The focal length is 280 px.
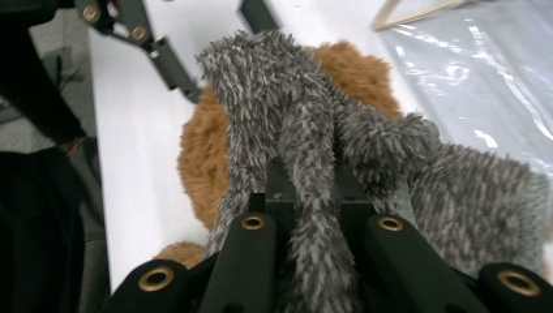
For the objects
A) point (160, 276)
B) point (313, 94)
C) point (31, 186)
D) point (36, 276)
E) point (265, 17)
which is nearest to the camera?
point (160, 276)

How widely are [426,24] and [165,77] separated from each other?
292mm

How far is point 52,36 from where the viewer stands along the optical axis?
1.330 metres

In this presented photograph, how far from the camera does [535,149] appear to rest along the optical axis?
9.27 inches

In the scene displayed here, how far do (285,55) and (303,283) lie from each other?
81 mm

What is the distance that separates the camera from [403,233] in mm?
64

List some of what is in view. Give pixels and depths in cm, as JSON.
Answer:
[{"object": "grey scarf", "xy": [287, 117], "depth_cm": 9.7}]

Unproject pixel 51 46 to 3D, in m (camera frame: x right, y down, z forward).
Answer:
(-1.039, -0.509, 1.300)

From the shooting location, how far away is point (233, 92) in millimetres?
101

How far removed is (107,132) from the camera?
0.884ft

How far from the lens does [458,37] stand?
0.296 metres

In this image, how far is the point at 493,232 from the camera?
0.301 ft

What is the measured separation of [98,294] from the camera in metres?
0.295

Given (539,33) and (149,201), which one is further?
(539,33)

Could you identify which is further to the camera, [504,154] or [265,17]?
[504,154]

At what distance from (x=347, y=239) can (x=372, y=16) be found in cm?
31.4

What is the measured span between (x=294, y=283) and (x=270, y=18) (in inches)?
5.46

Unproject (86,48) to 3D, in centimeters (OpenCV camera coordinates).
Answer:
(-86.4, -49.7, 128.2)
